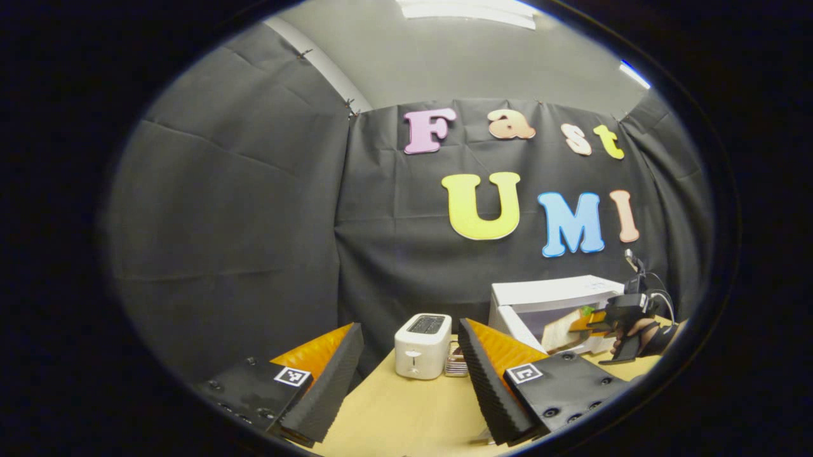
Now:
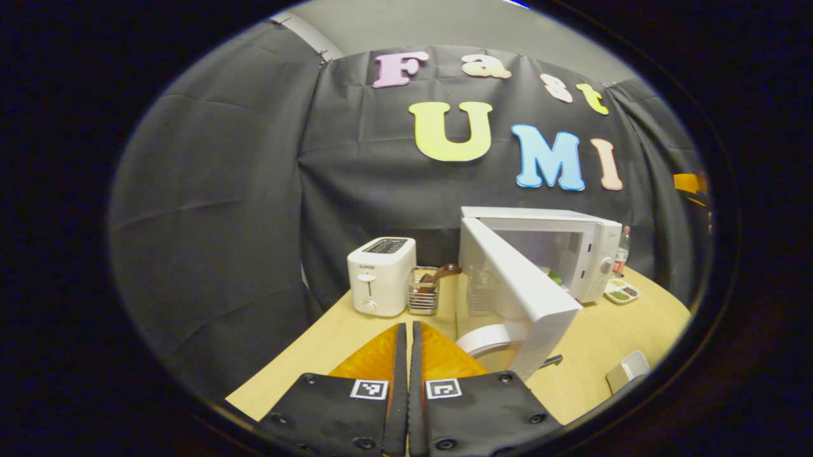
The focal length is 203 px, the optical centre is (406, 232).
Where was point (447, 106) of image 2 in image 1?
[478, 179]
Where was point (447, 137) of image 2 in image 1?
[479, 214]
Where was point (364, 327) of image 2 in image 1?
[407, 388]
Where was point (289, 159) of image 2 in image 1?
[326, 229]
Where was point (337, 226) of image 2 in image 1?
[374, 298]
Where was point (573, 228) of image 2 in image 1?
[593, 300]
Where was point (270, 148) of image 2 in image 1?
[308, 217]
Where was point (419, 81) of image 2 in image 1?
[449, 147]
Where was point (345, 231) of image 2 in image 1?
[381, 303]
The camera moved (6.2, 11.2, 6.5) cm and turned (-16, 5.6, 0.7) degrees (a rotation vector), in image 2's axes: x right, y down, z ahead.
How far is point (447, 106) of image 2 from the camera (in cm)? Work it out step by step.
In image 1: (478, 179)
Lens distortion: too large to triangulate
Estimated depth ~ 68.4 cm
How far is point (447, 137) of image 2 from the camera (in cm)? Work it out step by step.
In image 1: (479, 214)
Lens distortion: too large to triangulate
Estimated depth ~ 71.6 cm
